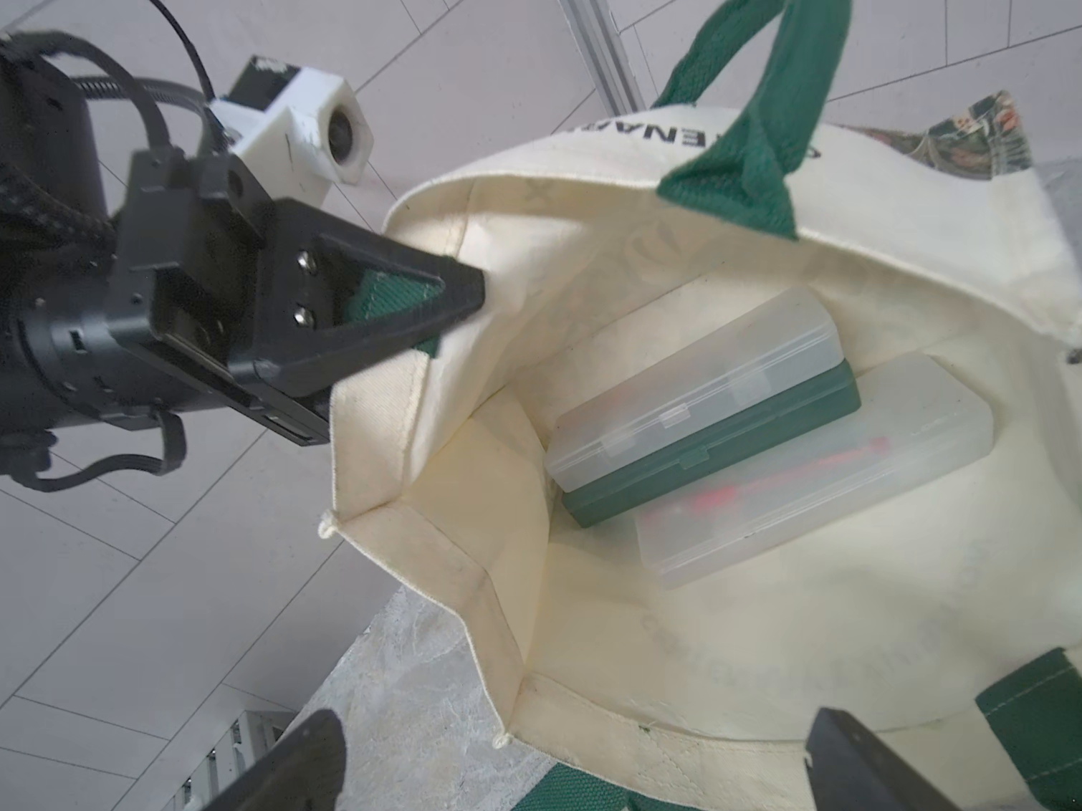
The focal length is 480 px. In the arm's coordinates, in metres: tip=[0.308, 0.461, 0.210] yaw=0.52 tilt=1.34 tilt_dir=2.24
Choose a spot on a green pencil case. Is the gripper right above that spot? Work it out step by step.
Green pencil case: pixel (697, 401)
Spot straight below the gripper: below the image
Offset right in the image ≈ 0.018 m
Offset up in the image ≈ 0.199 m
Image right, in the arm's axes = (cos(yaw), sin(yaw)) = (cos(0.52), sin(0.52)) = (0.868, 0.497)
Image up, in the arm's axes = (-sin(yaw), cos(yaw)) = (-0.497, 0.868)
Move = offset right * image right + offset up * image up = 0.018 * (0.868, 0.497) + 0.199 * (-0.497, 0.868) = (-0.083, 0.182) m
Goal = tip + move = (0.308, 0.461) + (-0.083, 0.182) = (0.225, 0.643) m
Length of the move = sqrt((-0.083)^2 + 0.182^2) = 0.200 m
Lined up (within 0.02 m)? 0.200 >= 0.02, so no
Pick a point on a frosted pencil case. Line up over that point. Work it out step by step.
Frosted pencil case: pixel (816, 476)
Spot straight below the gripper: below the image
Offset right in the image ≈ 0.064 m
Offset up in the image ≈ 0.162 m
Image right, in the arm's axes = (cos(yaw), sin(yaw)) = (cos(0.52), sin(0.52)) = (0.868, 0.497)
Image up, in the arm's axes = (-sin(yaw), cos(yaw)) = (-0.497, 0.868)
Move = offset right * image right + offset up * image up = 0.064 * (0.868, 0.497) + 0.162 * (-0.497, 0.868) = (-0.025, 0.172) m
Goal = tip + move = (0.308, 0.461) + (-0.025, 0.172) = (0.283, 0.633) m
Length of the move = sqrt((-0.025)^2 + 0.172^2) = 0.174 m
Lined up to begin with (within 0.02 m)? 0.174 >= 0.02, so no
